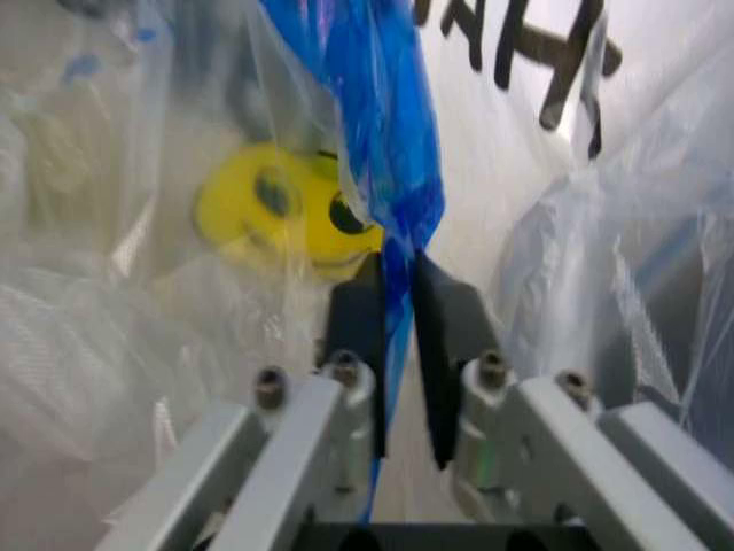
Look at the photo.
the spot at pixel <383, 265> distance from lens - 12.9 centimeters.
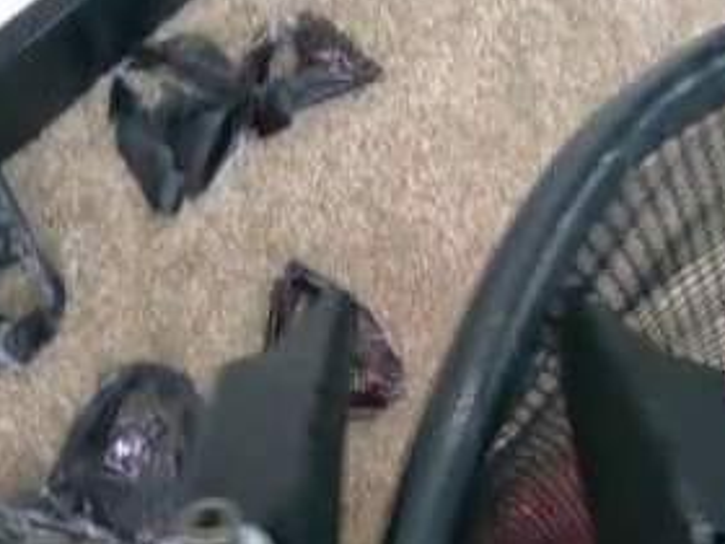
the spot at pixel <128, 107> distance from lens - 39.6 centimeters.
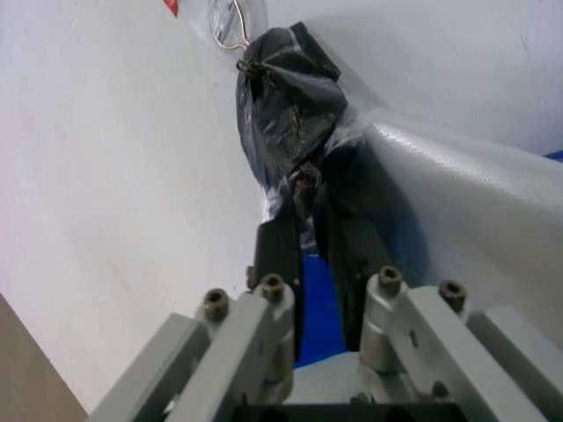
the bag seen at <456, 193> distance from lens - 10.8 centimeters.
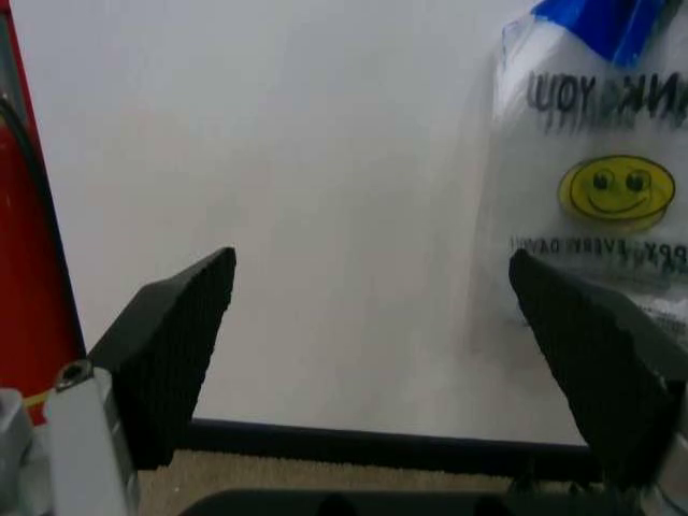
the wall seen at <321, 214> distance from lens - 50.0 centimeters.
